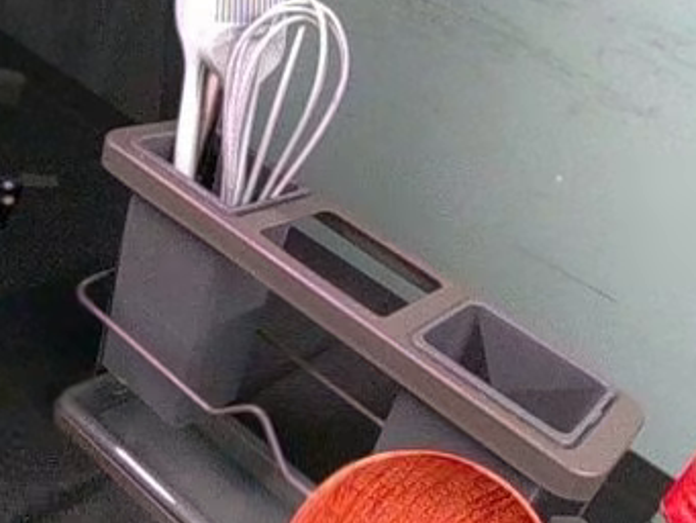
1. Depth to the spot at (623, 7), please.
761 millimeters
2. For the log: distance between the spot at (641, 184) and the spot at (623, 7)?
173 millimeters
3. What's the 3D distance the spot at (209, 370) to the spot at (668, 209)?
572 millimeters
4. How far apart are the spot at (166, 80) and the spot at (176, 172) in real space, point to point?
756 millimeters
5. Work out how far the spot at (209, 370) is from the camera's viewpoint.
374 millimeters
